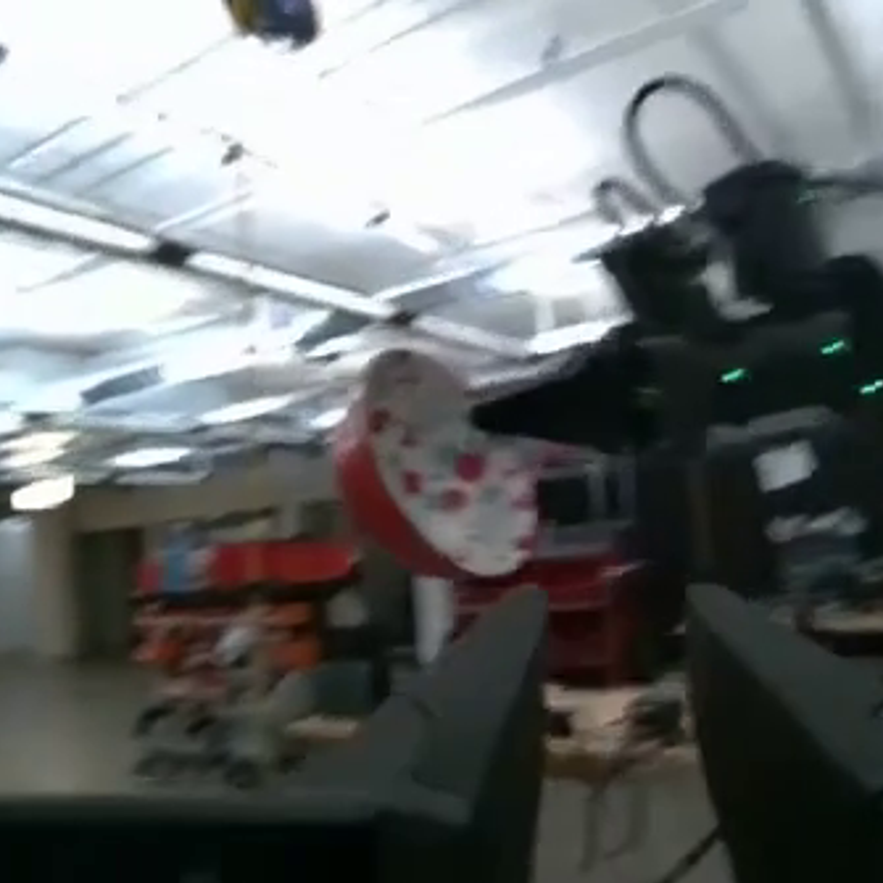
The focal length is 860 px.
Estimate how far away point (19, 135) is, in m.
3.16
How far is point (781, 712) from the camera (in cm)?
7.6
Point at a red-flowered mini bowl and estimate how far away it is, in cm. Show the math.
Pixel: (436, 486)
Opposite edges: (358, 393), (507, 574)
Size in the image = √((507 - 358)² + (574 - 393)²) = 234 px
Actual size ≈ 11.0 cm
Distance = focal length × actual size / size in the image = 860 × 11.0 / 234 = 40.4 cm
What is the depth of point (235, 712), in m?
2.91
